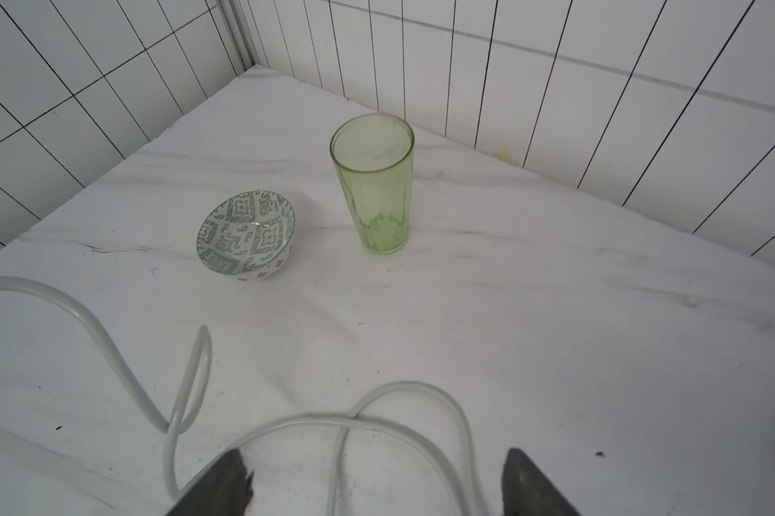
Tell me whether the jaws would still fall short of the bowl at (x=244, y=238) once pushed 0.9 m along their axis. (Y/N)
N

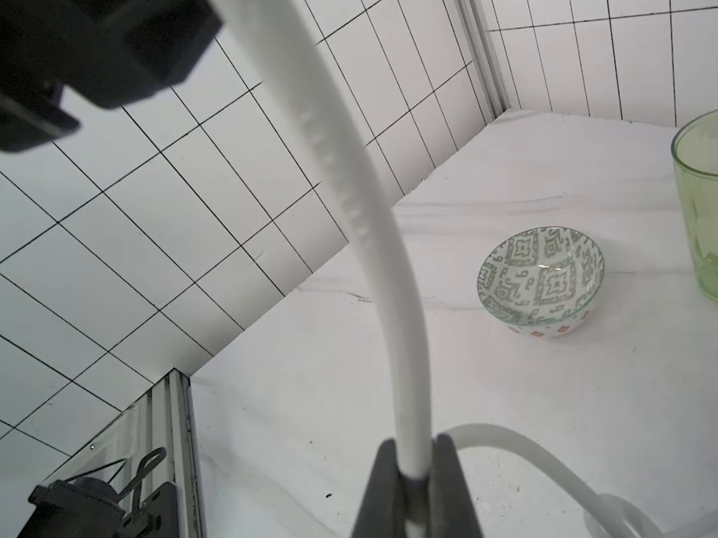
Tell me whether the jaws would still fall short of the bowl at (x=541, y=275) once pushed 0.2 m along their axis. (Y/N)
Y

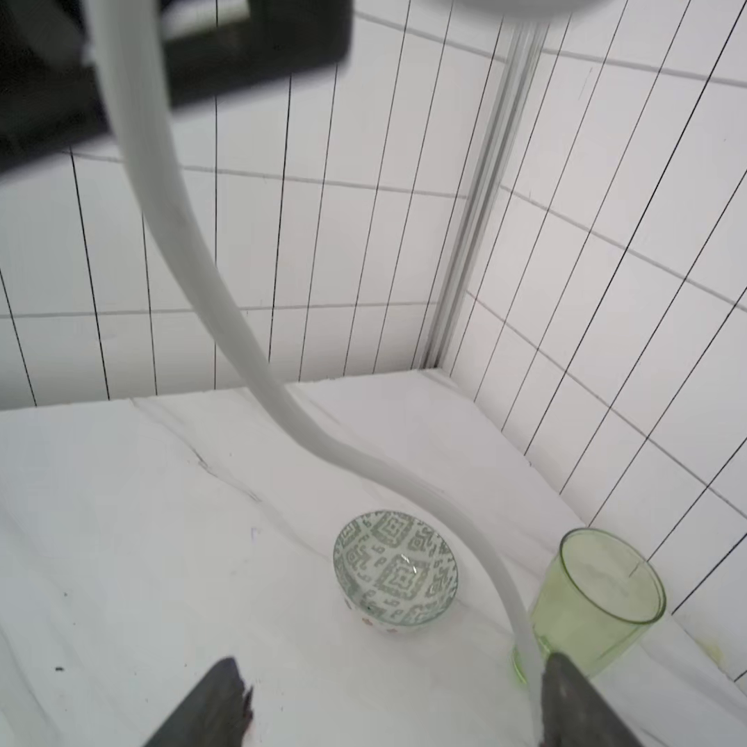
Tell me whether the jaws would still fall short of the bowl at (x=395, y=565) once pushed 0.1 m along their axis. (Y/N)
Y

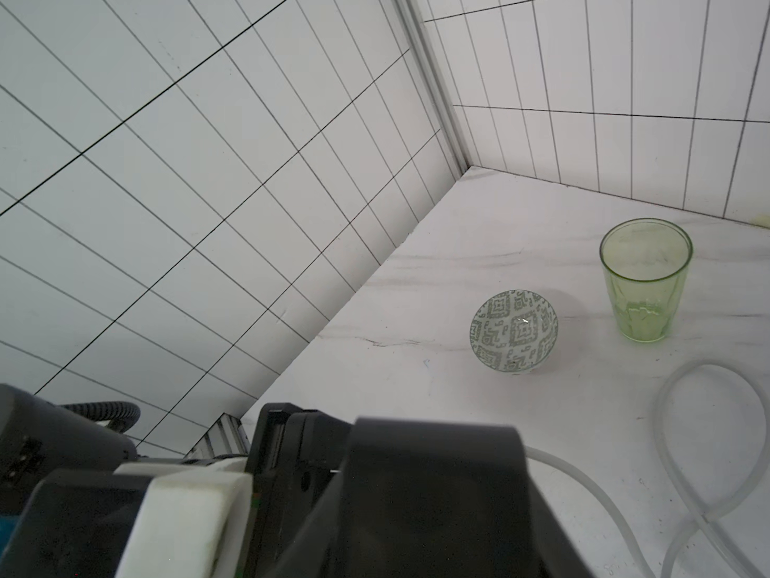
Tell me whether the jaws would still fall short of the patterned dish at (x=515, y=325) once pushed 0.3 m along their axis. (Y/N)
Y

